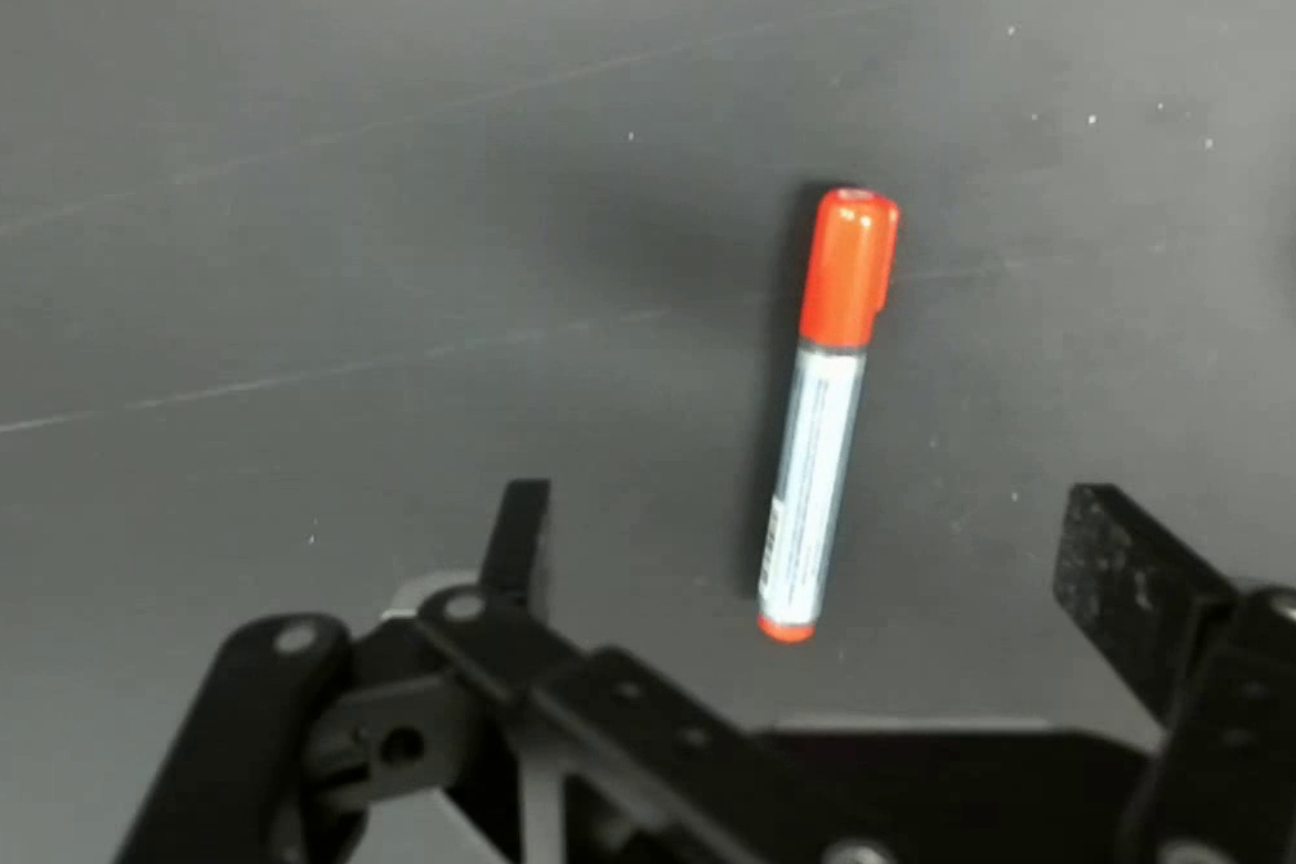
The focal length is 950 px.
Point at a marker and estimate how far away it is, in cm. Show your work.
Pixel: (856, 228)
Endpoints: (789, 409), (853, 420)
Size in the image = √((853 - 789)² + (420 - 409)²) = 65 px
Real size ≈ 1.7 cm
Distance = focal length · real size / size in the image = 950 · 1.7 / 65 = 24.8 cm
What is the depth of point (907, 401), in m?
0.26
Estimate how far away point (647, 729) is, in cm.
8.7
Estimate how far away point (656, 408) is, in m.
0.27
